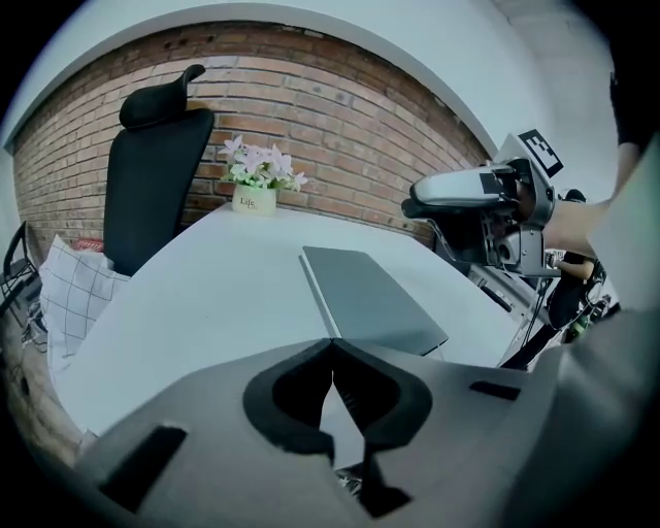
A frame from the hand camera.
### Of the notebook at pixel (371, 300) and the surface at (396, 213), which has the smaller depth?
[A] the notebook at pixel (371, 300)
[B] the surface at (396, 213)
[A]

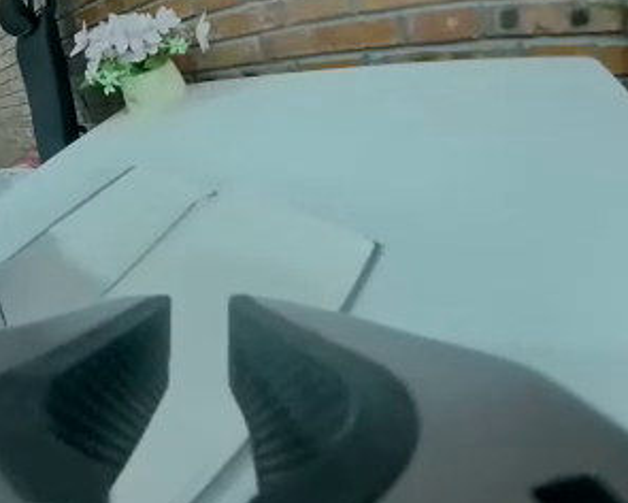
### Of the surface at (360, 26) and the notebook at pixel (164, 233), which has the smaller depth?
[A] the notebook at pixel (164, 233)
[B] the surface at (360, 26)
[A]

